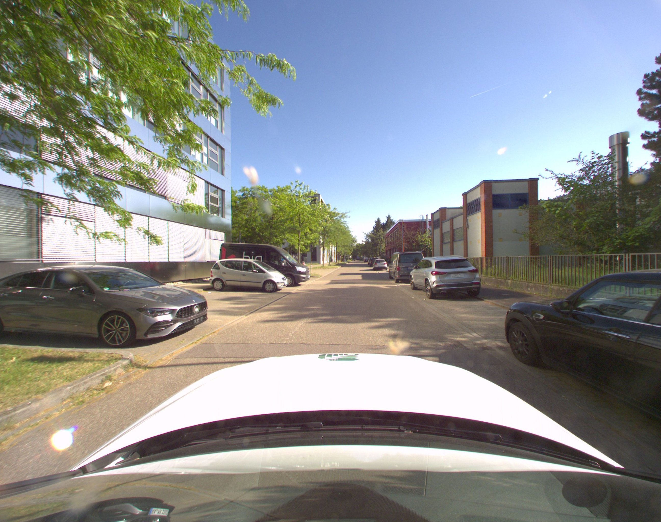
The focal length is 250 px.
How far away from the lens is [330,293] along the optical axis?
1099 cm

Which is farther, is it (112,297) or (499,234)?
(499,234)

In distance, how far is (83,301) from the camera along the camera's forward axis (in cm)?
457

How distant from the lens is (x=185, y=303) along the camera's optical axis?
16.7ft

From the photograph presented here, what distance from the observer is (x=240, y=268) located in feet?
39.6

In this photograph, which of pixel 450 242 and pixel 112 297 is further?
pixel 450 242

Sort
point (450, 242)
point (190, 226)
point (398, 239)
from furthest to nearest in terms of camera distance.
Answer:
point (398, 239)
point (450, 242)
point (190, 226)

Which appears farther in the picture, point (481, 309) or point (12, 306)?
point (481, 309)

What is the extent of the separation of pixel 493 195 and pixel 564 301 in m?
15.7

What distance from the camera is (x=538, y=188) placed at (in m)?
15.6

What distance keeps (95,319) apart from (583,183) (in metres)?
16.0

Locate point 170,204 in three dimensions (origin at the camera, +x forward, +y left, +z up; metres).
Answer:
(5.65, 3.75, 1.25)

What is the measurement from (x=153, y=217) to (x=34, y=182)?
270 inches

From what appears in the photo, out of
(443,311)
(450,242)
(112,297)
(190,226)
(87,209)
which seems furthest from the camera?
(450,242)

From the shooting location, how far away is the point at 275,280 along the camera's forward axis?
1190 cm

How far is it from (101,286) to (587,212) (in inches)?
650

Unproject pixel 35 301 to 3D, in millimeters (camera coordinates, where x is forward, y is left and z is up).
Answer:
(4603, 5575, -775)

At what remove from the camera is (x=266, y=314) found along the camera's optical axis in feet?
22.9

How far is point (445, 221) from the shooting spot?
23.4 meters

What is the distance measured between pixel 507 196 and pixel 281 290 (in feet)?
49.9

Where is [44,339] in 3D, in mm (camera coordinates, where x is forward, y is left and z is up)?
(4734, 5567, -1514)

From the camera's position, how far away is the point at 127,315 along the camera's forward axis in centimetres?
451

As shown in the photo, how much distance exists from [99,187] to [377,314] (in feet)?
22.7
